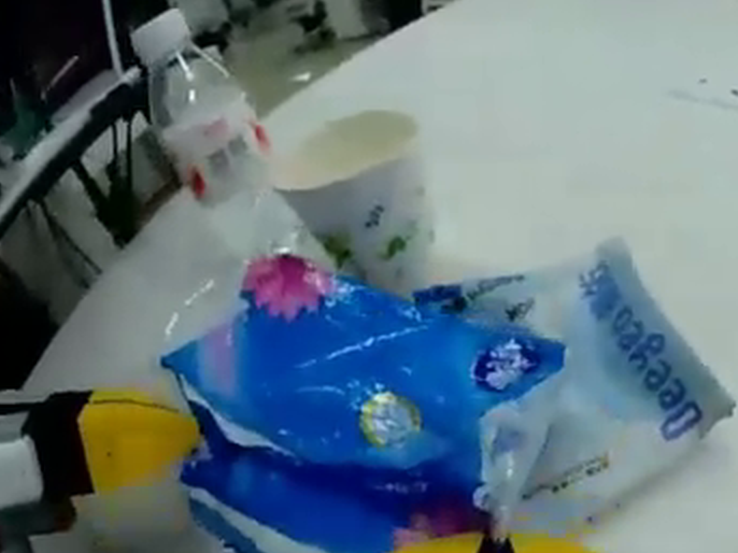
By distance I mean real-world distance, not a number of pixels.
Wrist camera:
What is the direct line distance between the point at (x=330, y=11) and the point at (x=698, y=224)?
403.3 centimetres.
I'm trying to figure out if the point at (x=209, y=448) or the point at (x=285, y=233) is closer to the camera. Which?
The point at (x=209, y=448).
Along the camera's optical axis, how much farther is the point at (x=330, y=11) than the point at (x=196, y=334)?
319.7 centimetres.
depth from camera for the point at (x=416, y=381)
13.6 centimetres.
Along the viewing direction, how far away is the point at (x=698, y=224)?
20.1 centimetres.
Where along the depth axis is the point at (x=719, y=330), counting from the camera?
15.6 centimetres.
